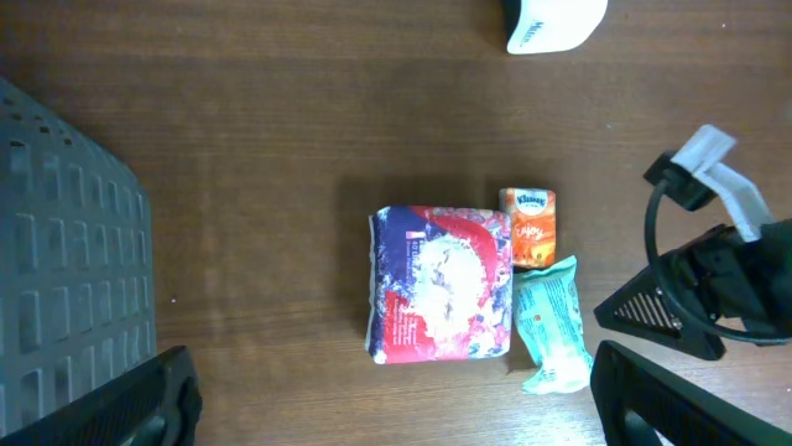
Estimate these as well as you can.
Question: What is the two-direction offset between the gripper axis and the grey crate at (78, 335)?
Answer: 7.2 in to the left, 3.4 in down

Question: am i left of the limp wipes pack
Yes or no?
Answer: Yes

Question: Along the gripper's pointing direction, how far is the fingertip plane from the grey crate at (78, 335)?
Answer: Approx. 4.2 in

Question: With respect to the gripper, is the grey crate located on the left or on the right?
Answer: Left

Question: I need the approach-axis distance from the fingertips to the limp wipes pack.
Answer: Approx. 8.8 in

